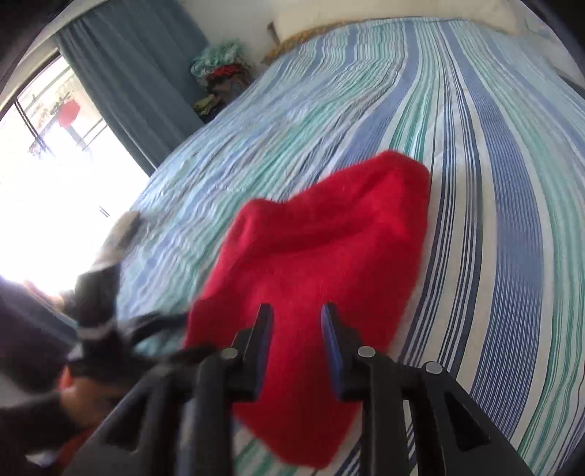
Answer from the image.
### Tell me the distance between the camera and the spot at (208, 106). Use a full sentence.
The range from the camera to the spot at (208, 106) is 1534 millimeters.

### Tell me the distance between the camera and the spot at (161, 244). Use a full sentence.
The range from the camera to the spot at (161, 244) is 392 millimeters.

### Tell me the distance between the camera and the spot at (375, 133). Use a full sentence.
The range from the camera to the spot at (375, 133) is 287 millimeters.

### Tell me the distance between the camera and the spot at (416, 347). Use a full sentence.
The range from the camera to the spot at (416, 347) is 132 millimeters.

